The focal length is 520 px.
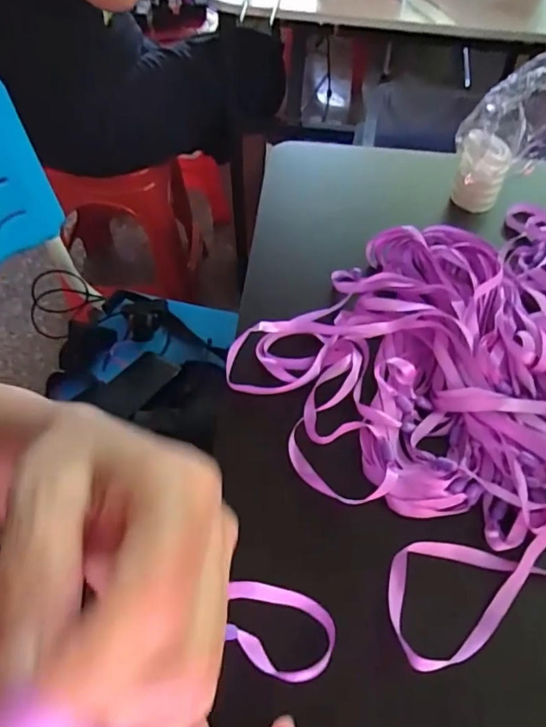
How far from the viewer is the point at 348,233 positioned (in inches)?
29.89

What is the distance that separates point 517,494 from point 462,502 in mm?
39

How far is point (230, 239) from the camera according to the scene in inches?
68.70

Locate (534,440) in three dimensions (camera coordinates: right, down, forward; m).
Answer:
(0.188, 0.056, 0.358)

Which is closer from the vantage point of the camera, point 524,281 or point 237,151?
point 524,281

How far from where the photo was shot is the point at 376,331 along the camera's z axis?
435mm

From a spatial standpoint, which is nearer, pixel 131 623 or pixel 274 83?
pixel 131 623

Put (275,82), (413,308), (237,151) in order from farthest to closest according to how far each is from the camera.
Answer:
(237,151) > (275,82) > (413,308)

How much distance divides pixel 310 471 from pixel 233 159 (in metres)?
1.144

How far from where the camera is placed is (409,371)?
0.390 meters

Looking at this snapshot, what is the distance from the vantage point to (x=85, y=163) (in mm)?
1389

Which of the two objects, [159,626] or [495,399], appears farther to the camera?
[495,399]

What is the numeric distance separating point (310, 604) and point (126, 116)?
4.092 feet

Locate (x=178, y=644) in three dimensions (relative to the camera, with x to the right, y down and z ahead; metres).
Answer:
(-0.021, 0.065, 0.117)

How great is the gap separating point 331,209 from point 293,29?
0.848 meters

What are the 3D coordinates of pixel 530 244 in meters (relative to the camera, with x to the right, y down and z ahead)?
(0.265, -0.119, 0.526)

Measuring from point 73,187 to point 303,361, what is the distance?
38.64 inches

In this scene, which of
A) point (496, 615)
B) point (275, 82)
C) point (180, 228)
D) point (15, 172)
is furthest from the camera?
point (180, 228)

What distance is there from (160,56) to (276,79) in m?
0.235

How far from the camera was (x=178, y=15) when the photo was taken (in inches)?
63.56

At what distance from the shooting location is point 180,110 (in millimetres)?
1226

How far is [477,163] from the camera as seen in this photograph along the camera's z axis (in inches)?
20.56

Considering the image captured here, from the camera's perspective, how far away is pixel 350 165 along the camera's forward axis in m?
0.676
